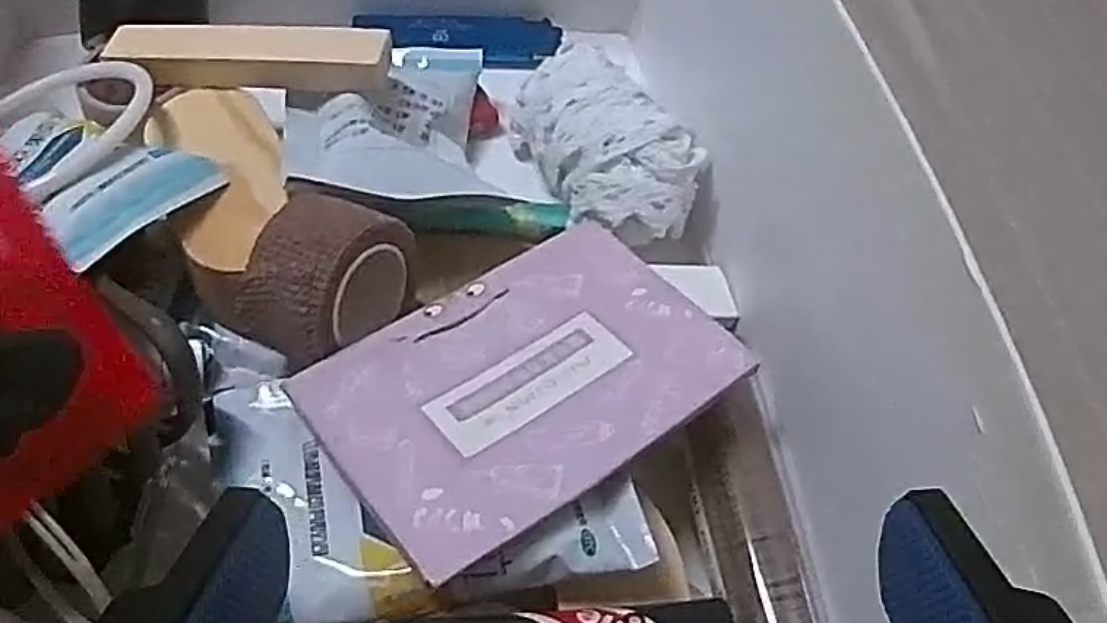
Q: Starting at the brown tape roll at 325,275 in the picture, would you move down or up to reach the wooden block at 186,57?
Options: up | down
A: up
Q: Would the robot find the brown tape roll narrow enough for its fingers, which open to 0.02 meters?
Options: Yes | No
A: No
